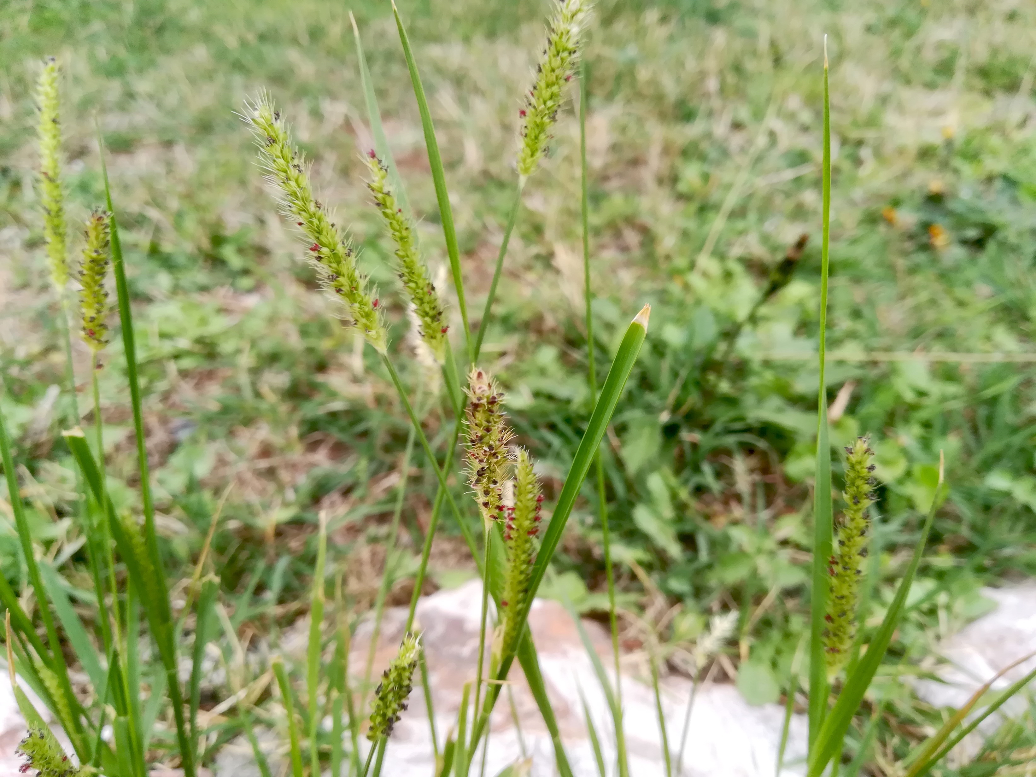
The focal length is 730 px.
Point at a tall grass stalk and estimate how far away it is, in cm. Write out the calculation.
Pixel: (825, 452)
Edge pixels: (809, 742), (825, 37)
Size in pixels = √((825 − 809)² + (742 − 37)²) = 705 px
True size ≈ 16.0 cm
Distance = focal length × true size ÷ size in pixels = 730 × 16.0 ÷ 705 = 16.6 cm
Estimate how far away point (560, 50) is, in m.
0.15
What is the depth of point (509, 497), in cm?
14.3
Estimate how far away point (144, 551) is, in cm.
18.4
